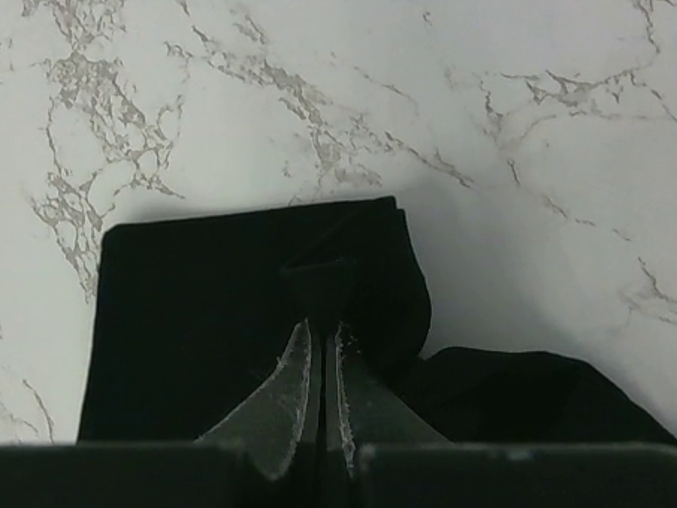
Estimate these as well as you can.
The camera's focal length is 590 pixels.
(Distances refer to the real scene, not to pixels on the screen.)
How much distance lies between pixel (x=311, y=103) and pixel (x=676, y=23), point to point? 10.8 cm
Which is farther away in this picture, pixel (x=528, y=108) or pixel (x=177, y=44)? pixel (x=177, y=44)
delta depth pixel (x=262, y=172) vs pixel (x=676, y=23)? 3.7 cm
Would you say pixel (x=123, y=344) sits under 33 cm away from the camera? yes
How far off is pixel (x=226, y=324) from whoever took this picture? 19.9 cm
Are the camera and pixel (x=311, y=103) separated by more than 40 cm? no
